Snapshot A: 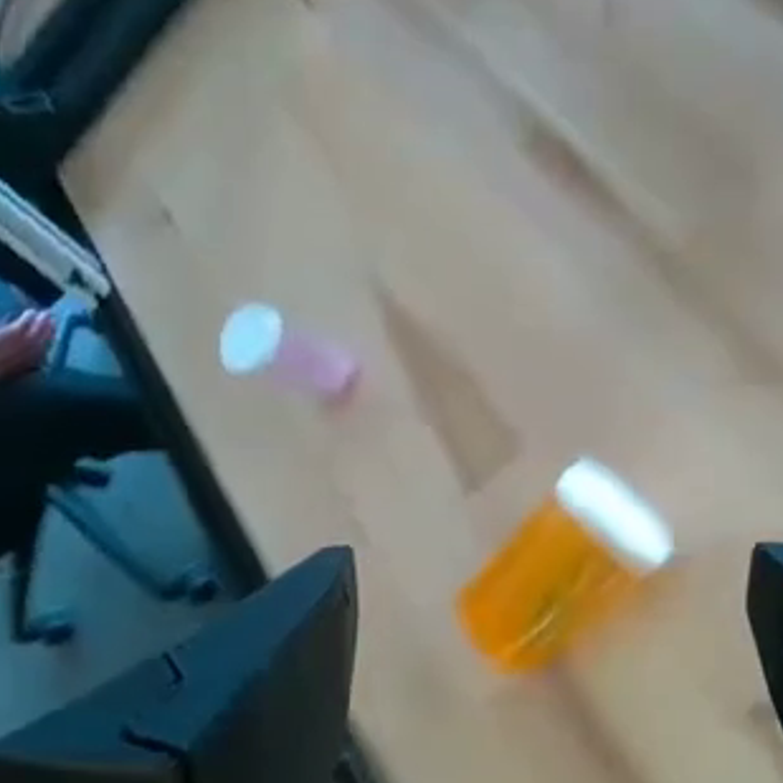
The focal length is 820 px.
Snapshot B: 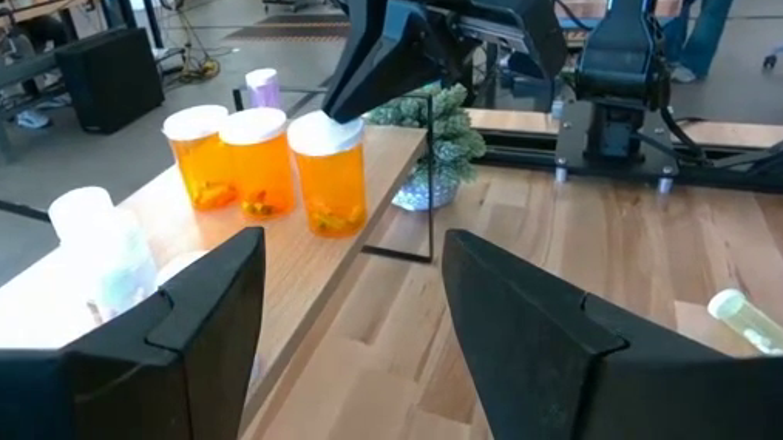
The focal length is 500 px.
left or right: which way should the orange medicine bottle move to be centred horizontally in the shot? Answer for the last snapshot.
Right.
